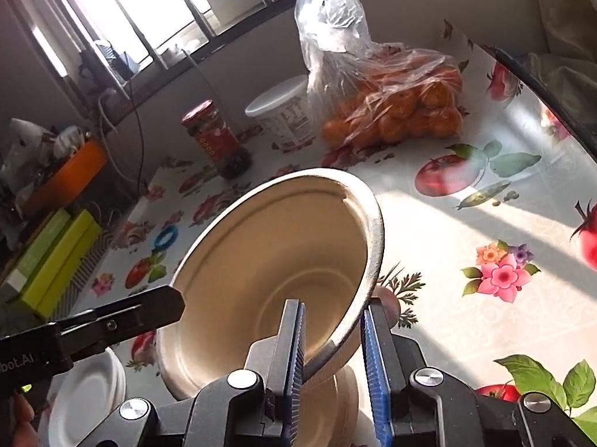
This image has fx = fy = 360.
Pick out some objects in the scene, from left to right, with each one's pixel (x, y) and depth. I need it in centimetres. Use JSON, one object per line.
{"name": "orange box", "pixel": [75, 174], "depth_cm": 68.8}
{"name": "blue ring", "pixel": [168, 235], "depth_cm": 56.0}
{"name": "glass jar", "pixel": [204, 123], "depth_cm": 54.8}
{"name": "white plastic tub", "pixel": [281, 110], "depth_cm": 52.2}

